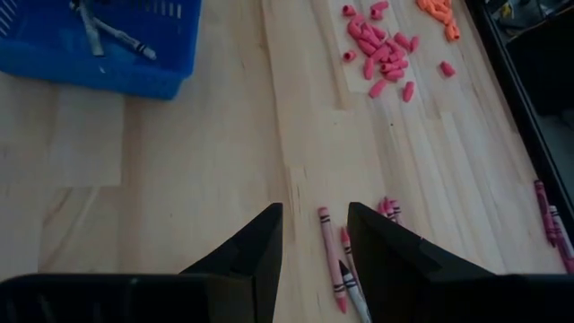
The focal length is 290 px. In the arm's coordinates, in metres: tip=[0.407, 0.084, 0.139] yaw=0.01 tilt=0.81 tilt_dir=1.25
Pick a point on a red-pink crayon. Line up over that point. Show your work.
Red-pink crayon: pixel (324, 211)
Going straight down, the gripper lands at: (243, 251)
Offset right in the picture ≈ 0.073 m
Offset up in the picture ≈ 0.039 m
Picture right, in the arm's axes = (cos(yaw), sin(yaw)) = (cos(0.01), sin(0.01)) = (1.000, 0.010)
Picture up, in the arm's axes = (-sin(yaw), cos(yaw)) = (-0.010, 1.000)
Move = offset right · picture right + offset up · picture up = 0.073 · (1.000, 0.010) + 0.039 · (-0.010, 1.000) = (0.073, 0.040) m
Goal = tip + move = (0.407, 0.084) + (0.073, 0.040) = (0.480, 0.124) m
Distance to move = √(0.073² + 0.040²) = 0.083 m
Lined up before moving (within 0.02 m)? 0.083 ≥ 0.02, so no
